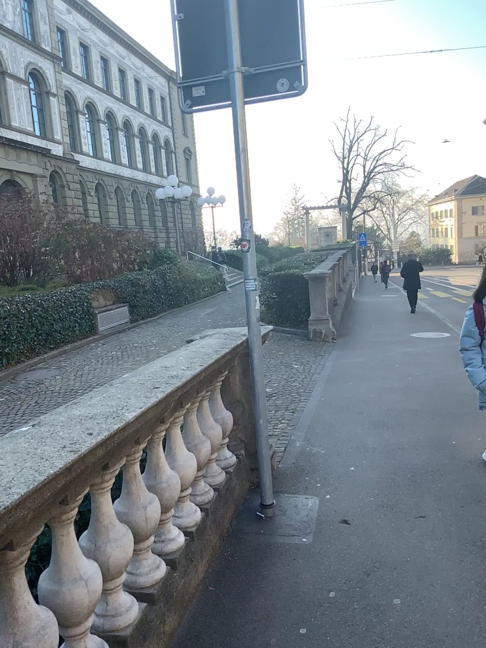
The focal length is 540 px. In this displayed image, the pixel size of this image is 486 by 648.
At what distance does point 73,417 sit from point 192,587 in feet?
3.96

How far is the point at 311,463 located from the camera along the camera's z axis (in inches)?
162

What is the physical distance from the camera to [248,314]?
3152 millimetres

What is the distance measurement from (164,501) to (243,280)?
1.26 meters

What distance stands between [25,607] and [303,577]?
158 cm

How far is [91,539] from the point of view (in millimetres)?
1862

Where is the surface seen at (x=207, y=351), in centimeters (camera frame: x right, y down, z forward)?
(-18, 18, 282)

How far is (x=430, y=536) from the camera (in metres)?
2.97

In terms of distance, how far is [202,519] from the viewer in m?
2.87

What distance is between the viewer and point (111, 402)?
6.22 feet

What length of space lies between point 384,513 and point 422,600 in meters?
0.84

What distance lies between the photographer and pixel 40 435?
1538 mm

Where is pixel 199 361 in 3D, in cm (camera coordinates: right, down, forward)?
(-21, 22, 264)

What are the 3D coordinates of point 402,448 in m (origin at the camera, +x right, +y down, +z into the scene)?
(1.30, 1.06, 4.36)

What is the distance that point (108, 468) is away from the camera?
1706 mm

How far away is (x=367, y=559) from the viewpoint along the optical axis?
9.10 ft

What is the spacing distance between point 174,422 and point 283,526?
1105 mm

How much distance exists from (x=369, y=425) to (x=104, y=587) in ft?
11.4
